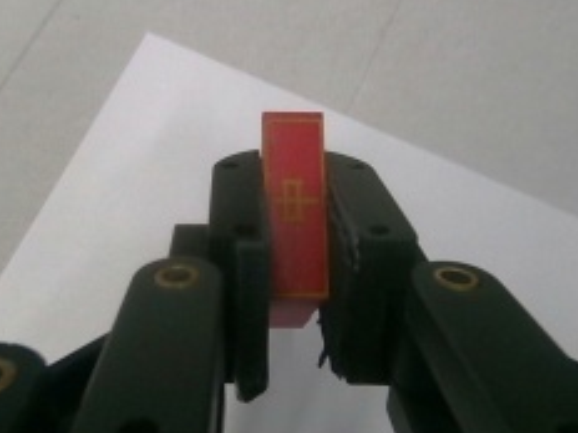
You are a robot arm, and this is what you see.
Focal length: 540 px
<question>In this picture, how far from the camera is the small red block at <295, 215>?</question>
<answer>~11cm</answer>
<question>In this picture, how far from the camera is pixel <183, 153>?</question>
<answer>~15cm</answer>
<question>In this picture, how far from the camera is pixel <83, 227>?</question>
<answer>~14cm</answer>
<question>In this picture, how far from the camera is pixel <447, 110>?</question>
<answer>~16cm</answer>
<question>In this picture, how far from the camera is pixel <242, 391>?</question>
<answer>~9cm</answer>
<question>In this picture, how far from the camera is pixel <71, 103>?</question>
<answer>~15cm</answer>
